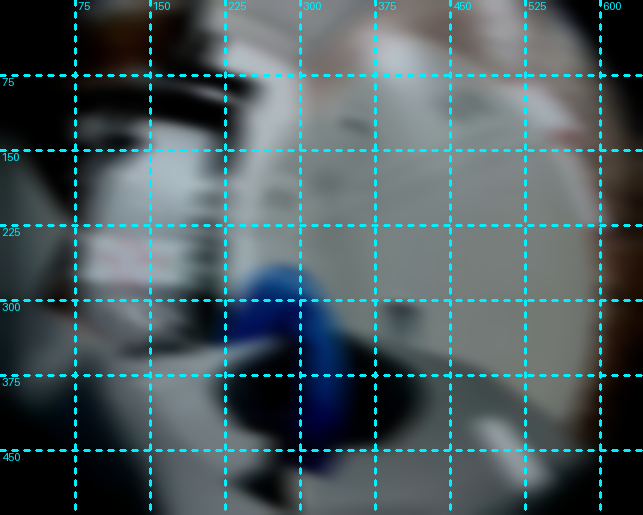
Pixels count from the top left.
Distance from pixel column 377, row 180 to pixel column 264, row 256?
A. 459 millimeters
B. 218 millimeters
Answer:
A.
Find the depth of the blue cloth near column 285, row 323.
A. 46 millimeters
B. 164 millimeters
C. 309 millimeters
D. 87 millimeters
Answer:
D.
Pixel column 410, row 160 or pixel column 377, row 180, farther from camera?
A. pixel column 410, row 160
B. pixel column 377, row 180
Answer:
B.
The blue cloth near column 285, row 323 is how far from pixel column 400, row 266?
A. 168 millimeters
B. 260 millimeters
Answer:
A.
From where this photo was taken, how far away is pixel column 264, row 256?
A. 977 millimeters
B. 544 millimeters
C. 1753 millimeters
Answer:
B.
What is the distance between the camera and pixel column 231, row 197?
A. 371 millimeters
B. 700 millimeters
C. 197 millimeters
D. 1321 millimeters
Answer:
B.
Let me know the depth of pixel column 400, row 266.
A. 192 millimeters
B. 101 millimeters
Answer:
A.
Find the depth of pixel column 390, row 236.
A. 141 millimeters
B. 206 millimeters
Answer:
B.
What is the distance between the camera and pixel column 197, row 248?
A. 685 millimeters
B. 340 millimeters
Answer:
A.
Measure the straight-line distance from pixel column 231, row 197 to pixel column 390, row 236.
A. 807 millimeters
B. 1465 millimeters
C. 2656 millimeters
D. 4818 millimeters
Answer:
A.
